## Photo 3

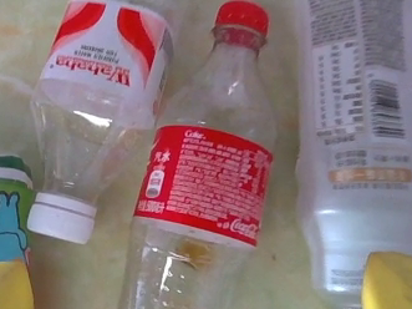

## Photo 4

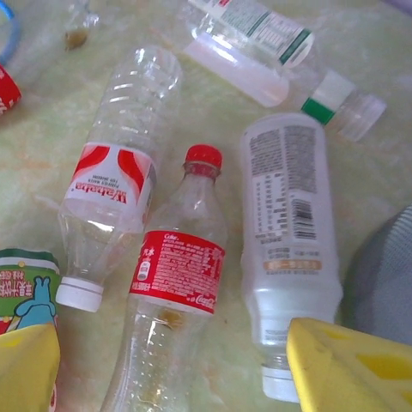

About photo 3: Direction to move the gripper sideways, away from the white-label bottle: left.
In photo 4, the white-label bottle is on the right.
